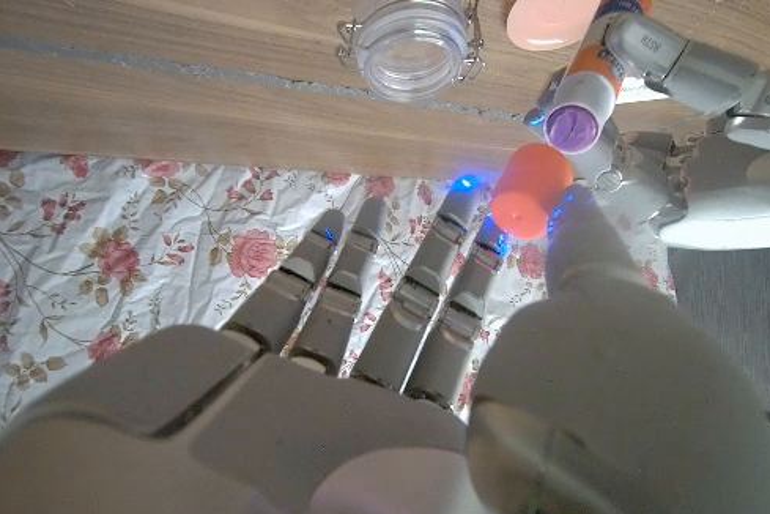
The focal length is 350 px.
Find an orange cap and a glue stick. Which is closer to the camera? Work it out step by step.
Orange cap: at (526, 189), depth ≈ 12.4 cm
Glue stick: at (591, 85), depth ≈ 15.5 cm
Compare the depths: 12.4 < 15.5
Closer: orange cap
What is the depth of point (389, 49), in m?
0.222
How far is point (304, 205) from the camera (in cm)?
64.5
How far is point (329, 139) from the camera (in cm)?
52.9
